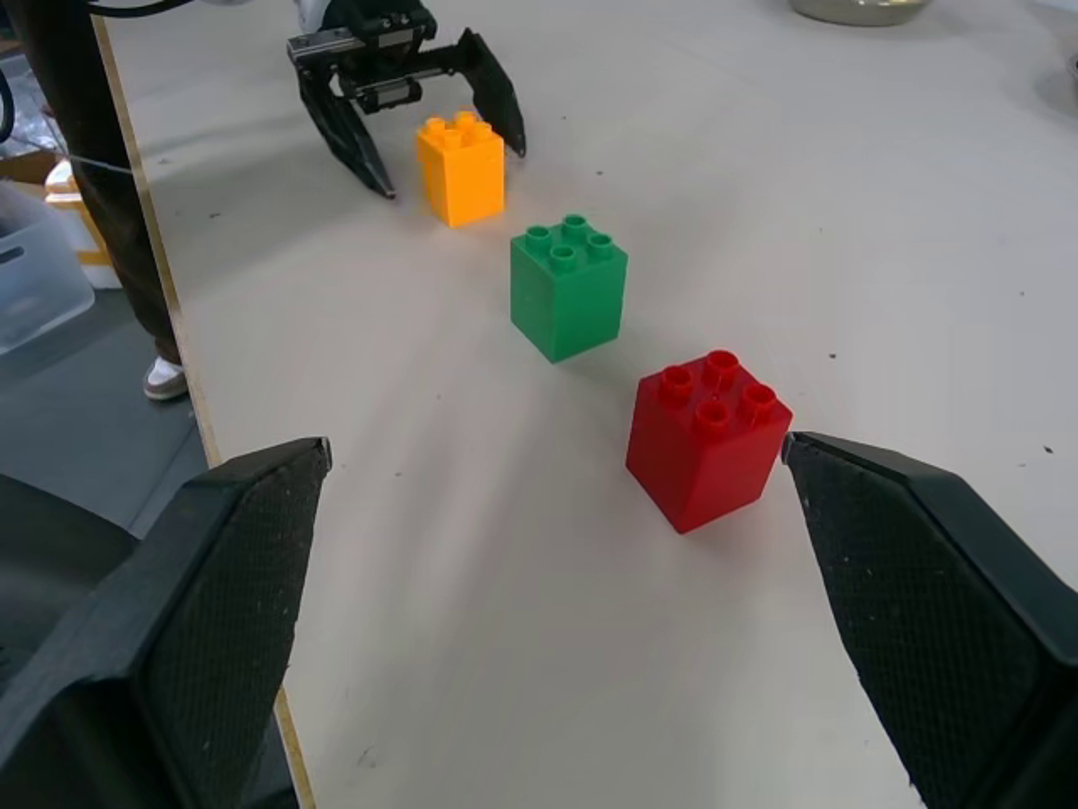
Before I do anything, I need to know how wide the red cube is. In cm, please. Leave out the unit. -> 4.8
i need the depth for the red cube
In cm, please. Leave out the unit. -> 17.1
